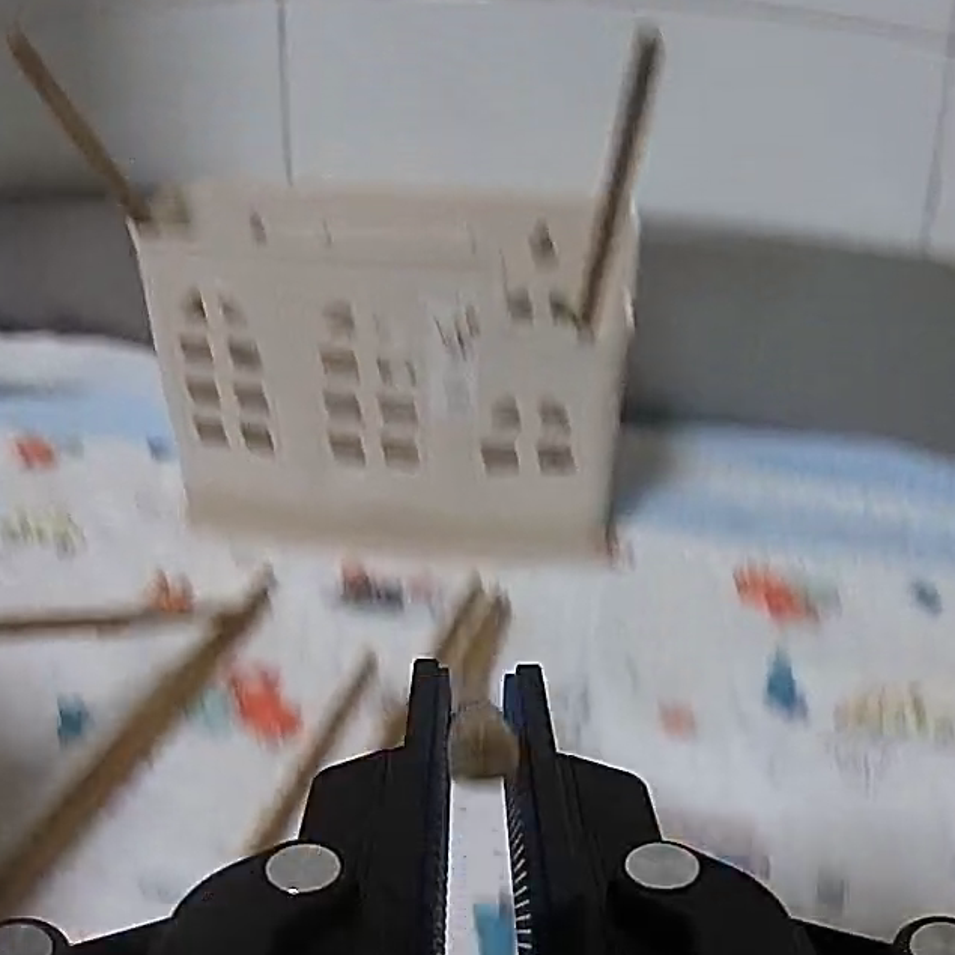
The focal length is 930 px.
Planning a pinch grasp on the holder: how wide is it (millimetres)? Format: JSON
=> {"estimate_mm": 186}
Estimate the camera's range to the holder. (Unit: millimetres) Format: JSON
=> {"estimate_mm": 352}
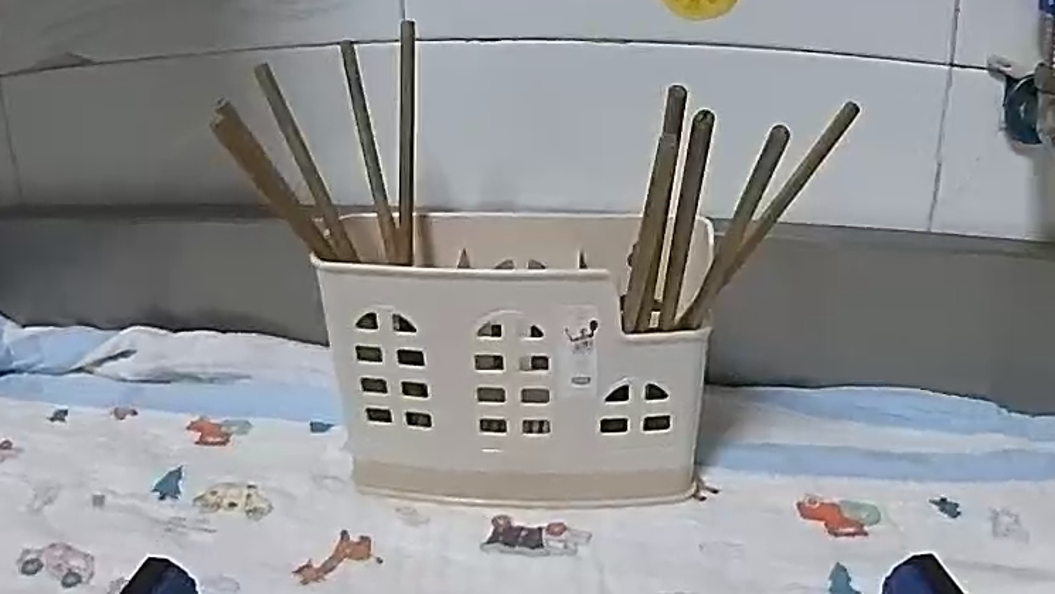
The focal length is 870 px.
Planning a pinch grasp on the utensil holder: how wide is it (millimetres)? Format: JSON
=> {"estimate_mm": 187}
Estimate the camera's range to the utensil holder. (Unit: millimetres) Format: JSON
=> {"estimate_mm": 427}
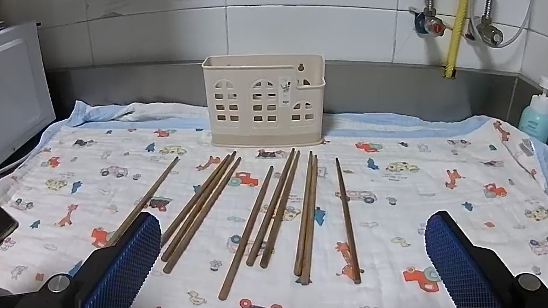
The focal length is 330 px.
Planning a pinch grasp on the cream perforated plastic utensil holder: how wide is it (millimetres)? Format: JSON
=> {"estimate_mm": 186}
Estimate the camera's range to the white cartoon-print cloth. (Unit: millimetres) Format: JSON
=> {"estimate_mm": 435}
